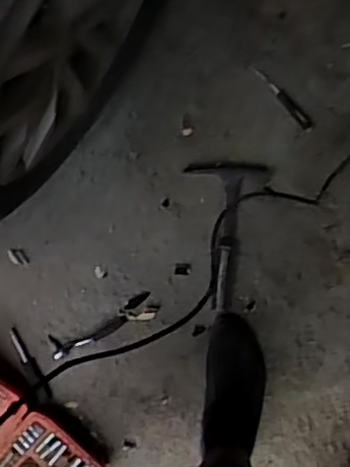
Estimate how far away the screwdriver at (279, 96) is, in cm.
119.0
